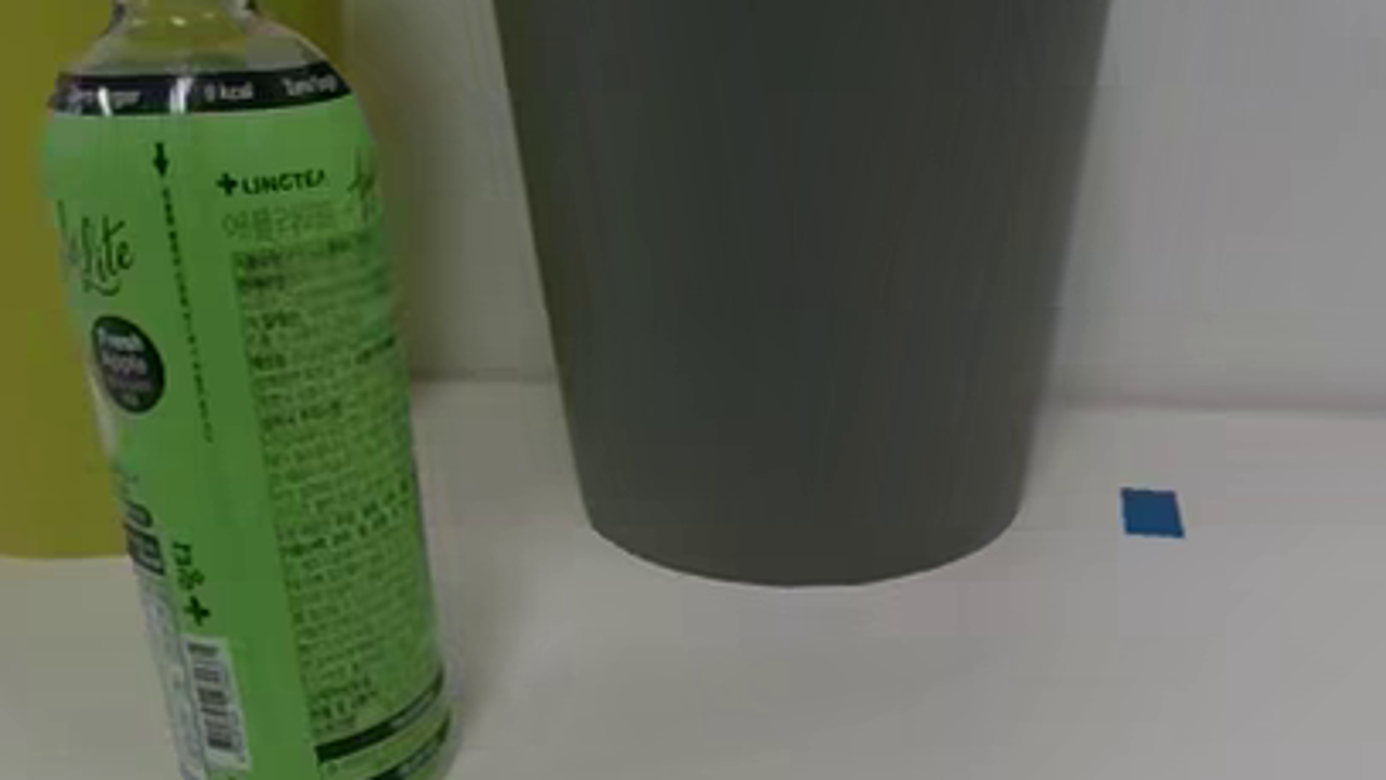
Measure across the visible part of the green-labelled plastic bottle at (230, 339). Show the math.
Actual size ≈ 6.1 cm
Edge pixels: (84, 361), (394, 315)
Size in the image = sqrt((394 - 84)^2 + (361 - 315)^2) = 313 px
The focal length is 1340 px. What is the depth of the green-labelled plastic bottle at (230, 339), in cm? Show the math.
Depth = focal length * actual size / size in the image = 1340 * 6.1 / 313 = 26.1 cm
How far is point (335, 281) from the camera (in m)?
0.261
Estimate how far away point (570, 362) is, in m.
0.429
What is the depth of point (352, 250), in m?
0.264
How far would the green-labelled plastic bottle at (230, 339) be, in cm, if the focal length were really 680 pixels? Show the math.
Depth = focal length * actual size / size in the image = 680 * 6.1 / 313 = 13.3 cm
